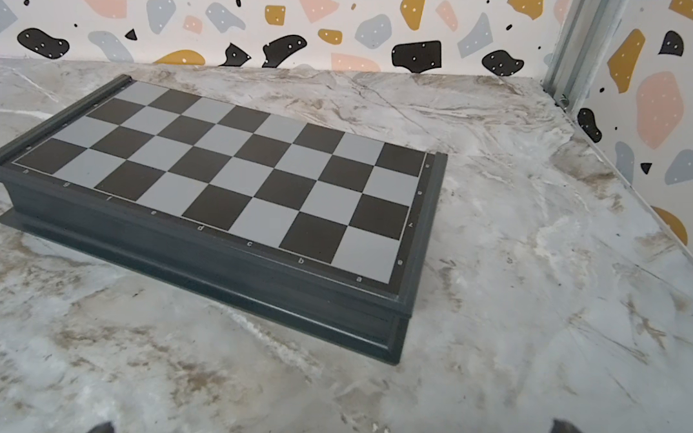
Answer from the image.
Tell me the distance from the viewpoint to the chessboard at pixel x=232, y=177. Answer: 24.4 centimeters
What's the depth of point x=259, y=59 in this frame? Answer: 46.8 centimeters
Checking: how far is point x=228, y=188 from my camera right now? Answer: 23.8 centimeters
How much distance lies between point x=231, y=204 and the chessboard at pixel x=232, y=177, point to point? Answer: 2.2 centimeters
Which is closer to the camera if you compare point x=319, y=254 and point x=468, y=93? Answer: Point x=319, y=254
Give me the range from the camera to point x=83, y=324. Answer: 21.2 centimeters
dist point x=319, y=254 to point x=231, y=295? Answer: 5.5 centimeters
